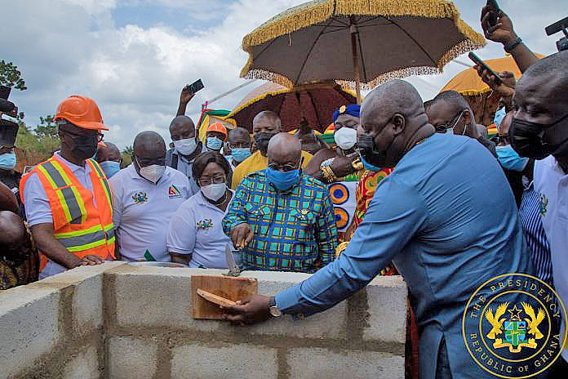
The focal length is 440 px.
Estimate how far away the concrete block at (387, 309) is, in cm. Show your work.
Opposite edges: (386, 276), (383, 342)
Physical span ≈ 31.7 cm
Span in pixels = √((386 - 383)² + (342 - 276)²) = 66 px
Depth = focal length × physical span / span in pixels = 440 × 31.7 / 66 = 211.3 cm
